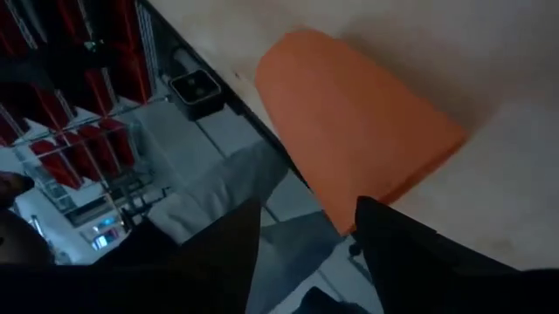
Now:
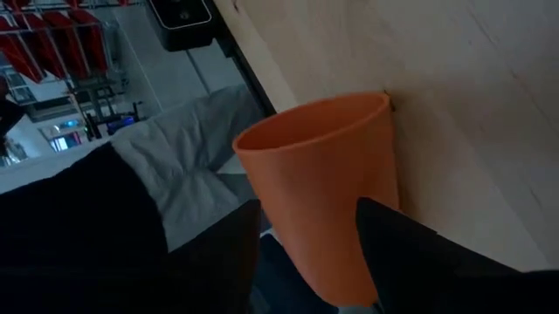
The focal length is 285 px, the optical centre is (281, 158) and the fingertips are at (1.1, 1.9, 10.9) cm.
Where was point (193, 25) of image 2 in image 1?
[207, 97]
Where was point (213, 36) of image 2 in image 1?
[224, 101]
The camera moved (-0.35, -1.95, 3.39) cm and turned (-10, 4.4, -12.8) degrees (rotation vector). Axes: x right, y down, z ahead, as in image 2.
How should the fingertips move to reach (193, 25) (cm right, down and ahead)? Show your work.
Match in image 1: (207, 97)
Lens distortion: small
With the camera's turn undone = (207, 97) rotated by (10, -4.4, 12.8) degrees = (201, 22)
Disparity in x = 201 - 193 = 8 px, too small to triangulate
Depth ~ 23.8 cm
Right of the camera = (x - centre x) * depth / focal length = (193 - 281) * 23.8 / 285 = -7.3 cm
Down from the camera = (y - centre y) * depth / focal length = (25 - 158) * 23.8 / 285 = -11.1 cm
Offset = (right, down, depth) - fingertips = (-7.3, -11.1, 23.8) - (1.1, 1.9, 10.9) = (-8.4, -13.0, 12.9) cm
Is that point where the fingertips would close? no
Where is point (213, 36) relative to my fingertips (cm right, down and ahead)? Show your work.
Match in image 1: (224, 101)
Lens distortion: small
With the camera's turn undone = (224, 101) rotated by (10, -4.4, 12.8) degrees = (218, 31)
Disparity in x = 218 - 213 = 5 px, too small to triangulate
Depth ~ 25.4 cm
Right of the camera = (x - centre x) * depth / focal length = (213 - 281) * 25.4 / 285 = -6.1 cm
Down from the camera = (y - centre y) * depth / focal length = (36 - 158) * 25.4 / 285 = -10.9 cm
Offset = (right, down, depth) - fingertips = (-6.1, -10.9, 25.4) - (1.1, 1.9, 10.9) = (-7.2, -12.8, 14.5) cm
Is that point where the fingertips would close? no
